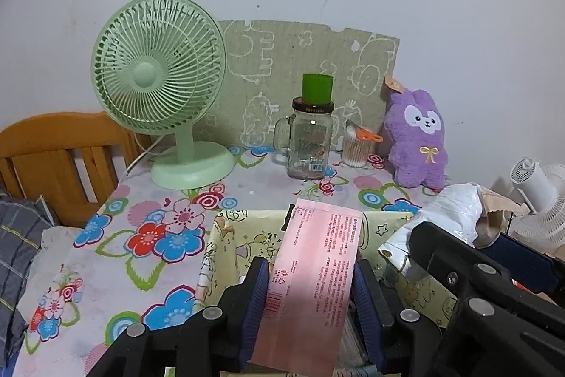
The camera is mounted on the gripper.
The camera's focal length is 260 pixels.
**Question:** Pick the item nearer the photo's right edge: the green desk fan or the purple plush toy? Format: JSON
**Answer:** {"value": "the purple plush toy"}

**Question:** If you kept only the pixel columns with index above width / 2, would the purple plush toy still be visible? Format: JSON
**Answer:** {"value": "yes"}

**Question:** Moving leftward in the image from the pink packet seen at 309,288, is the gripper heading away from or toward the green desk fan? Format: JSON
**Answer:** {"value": "toward"}

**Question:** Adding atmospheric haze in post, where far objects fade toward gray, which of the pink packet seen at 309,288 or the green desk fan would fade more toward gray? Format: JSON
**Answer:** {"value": "the green desk fan"}

